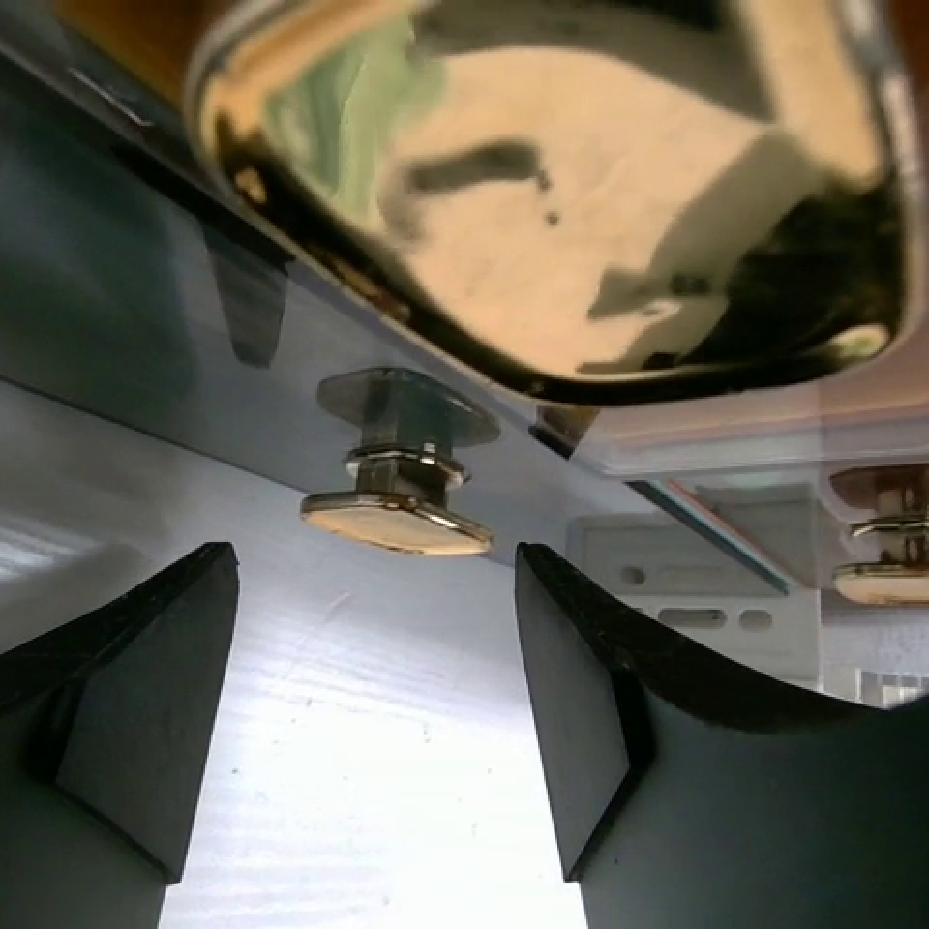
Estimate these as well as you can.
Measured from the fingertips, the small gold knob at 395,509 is 2.1 cm away.
